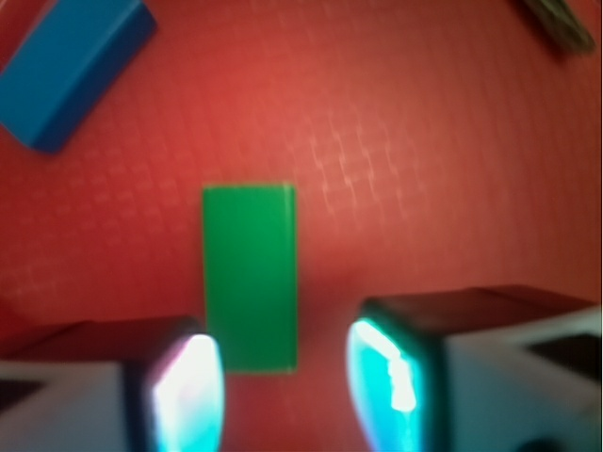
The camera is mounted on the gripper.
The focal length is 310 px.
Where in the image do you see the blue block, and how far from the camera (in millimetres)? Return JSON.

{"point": [71, 71], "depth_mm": 98}

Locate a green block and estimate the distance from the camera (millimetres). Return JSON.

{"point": [250, 274], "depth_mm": 105}

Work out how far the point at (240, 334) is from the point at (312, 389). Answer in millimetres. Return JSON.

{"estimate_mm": 37}

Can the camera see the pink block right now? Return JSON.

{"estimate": false}

